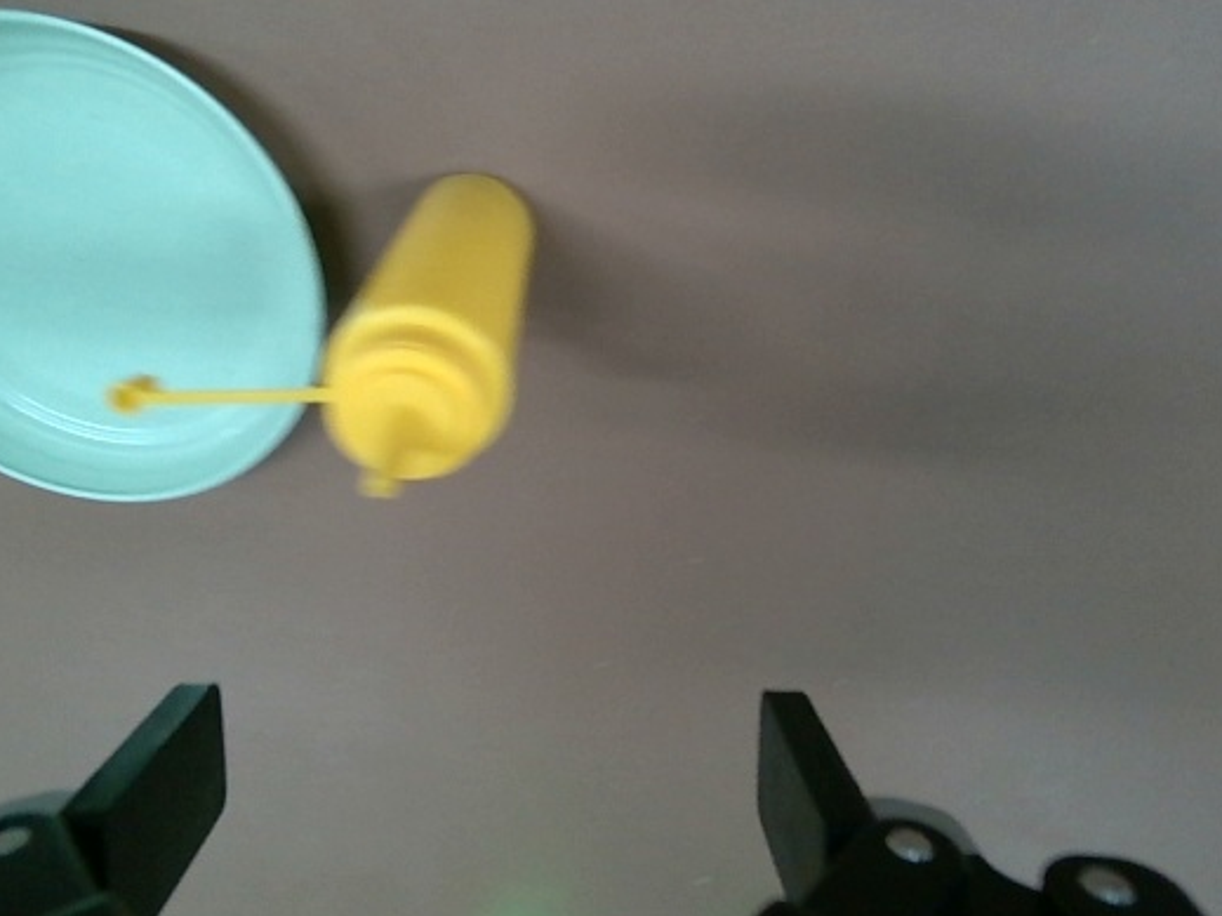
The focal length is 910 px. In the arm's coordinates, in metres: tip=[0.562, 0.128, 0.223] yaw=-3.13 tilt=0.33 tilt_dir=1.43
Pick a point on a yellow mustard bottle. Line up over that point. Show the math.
Yellow mustard bottle: at (424, 328)
Spot straight below the gripper: (556, 289)
Gap right in the image: about -0.027 m
Gap up in the image: about 0.038 m, after correcting for the viewing angle (in raw pixels, the point is below the landing spot)
Image right, in the arm's axes = (cos(yaw), sin(yaw)) = (cos(-3.13), sin(-3.13)) = (-1.000, -0.012)
Image up, in the arm's axes = (-sin(yaw), cos(yaw)) = (0.012, -1.000)
Move = gap right * image right + gap up * image up = -0.027 * (-1.000, -0.012) + 0.038 * (0.012, -1.000) = (0.027, -0.038) m
Target = tip + move = (0.562, 0.128) + (0.027, -0.038) = (0.589, 0.090) m
Distance to move = sqrt(0.027^2 + (-0.038)^2) = 0.047 m
Lined up before the move (within 0.02 m)? 0.047 >= 0.02, so no
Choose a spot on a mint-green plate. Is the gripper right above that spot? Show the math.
Mint-green plate: at (50, 246)
Spot straight below the gripper: (556, 289)
Gap right in the image: about -0.205 m
Gap up in the image: about 0.018 m
Image right, in the arm's axes = (cos(yaw), sin(yaw)) = (cos(-3.13), sin(-3.13)) = (-1.000, -0.012)
Image up, in the arm's axes = (-sin(yaw), cos(yaw)) = (0.012, -1.000)
Move = gap right * image right + gap up * image up = -0.205 * (-1.000, -0.012) + 0.018 * (0.012, -1.000) = (0.205, -0.016) m
Target = tip + move = (0.562, 0.128) + (0.205, -0.016) = (0.767, 0.112) m
Distance to move = sqrt(0.205^2 + (-0.016)^2) = 0.206 m
Lined up (within 0.02 m)? 0.206 >= 0.02, so no
